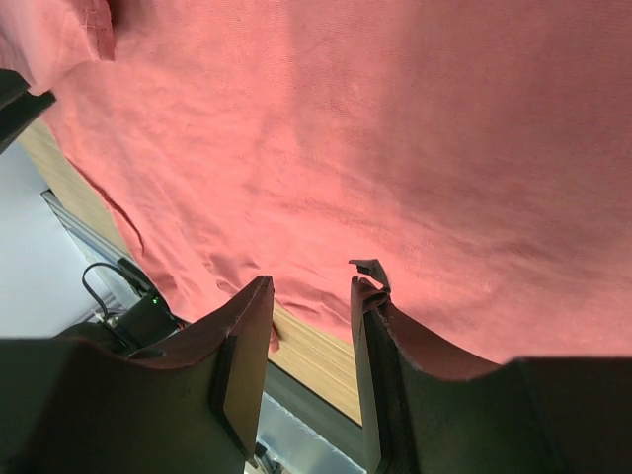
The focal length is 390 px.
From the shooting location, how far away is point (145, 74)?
0.214 metres

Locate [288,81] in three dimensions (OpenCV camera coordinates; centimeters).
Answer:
(-1.1, -6.1, 15.3)

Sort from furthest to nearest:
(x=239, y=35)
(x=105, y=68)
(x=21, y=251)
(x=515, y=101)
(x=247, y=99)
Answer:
(x=21, y=251), (x=105, y=68), (x=247, y=99), (x=239, y=35), (x=515, y=101)

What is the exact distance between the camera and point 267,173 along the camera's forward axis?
0.198 meters

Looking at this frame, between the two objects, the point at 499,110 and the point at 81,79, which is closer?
the point at 499,110

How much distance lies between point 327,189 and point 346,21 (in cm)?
7.3

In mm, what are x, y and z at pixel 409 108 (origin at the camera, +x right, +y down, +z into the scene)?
(30, -43, 128)

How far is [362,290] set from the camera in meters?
0.126

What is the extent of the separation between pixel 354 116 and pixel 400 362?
3.93 inches

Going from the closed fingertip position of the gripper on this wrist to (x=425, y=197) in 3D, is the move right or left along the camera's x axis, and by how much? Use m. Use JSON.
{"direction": "right", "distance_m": 0.044}

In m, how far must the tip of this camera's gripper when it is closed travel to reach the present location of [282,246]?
0.093

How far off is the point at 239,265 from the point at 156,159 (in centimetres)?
9.7

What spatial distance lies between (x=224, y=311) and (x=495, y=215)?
0.095 metres

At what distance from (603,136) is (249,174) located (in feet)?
0.516

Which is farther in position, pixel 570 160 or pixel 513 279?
pixel 513 279

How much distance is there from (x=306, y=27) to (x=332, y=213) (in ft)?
0.270

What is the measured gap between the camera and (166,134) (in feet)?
0.794

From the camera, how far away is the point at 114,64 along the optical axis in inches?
8.98

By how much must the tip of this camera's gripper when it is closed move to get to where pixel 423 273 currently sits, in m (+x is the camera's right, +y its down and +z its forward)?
(0.050, -0.002, 0.024)

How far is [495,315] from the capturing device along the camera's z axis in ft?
0.533

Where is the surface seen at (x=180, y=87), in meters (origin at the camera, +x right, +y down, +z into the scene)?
(-0.072, -0.078, 0.201)

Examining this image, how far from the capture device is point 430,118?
0.125 meters

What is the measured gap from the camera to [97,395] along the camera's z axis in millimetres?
39

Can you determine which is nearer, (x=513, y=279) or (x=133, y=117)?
(x=513, y=279)

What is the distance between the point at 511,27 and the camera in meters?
0.096

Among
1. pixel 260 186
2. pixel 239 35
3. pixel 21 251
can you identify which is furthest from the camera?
pixel 21 251

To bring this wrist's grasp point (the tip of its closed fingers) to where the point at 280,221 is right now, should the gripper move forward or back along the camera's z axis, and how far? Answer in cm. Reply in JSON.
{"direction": "forward", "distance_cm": 7.0}
